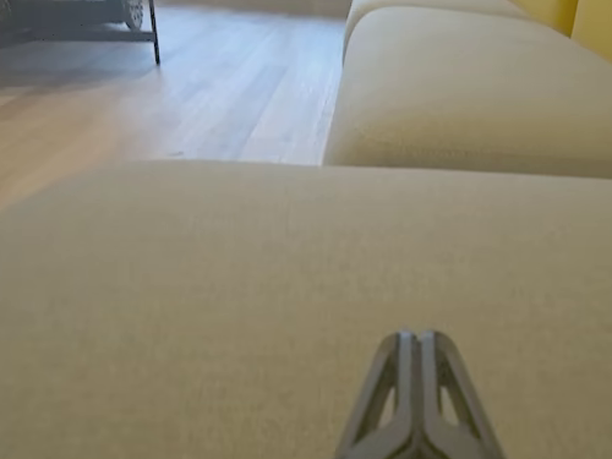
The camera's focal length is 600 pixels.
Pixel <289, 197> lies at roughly 18.1 in from the camera.
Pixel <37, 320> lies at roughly 13.0 in from the camera.
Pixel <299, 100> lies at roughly 83.3 in from the camera.
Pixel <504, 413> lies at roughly 10.0 in from the camera.
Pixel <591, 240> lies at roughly 15.1 in from the camera.
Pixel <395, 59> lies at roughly 40.6 in from the camera.
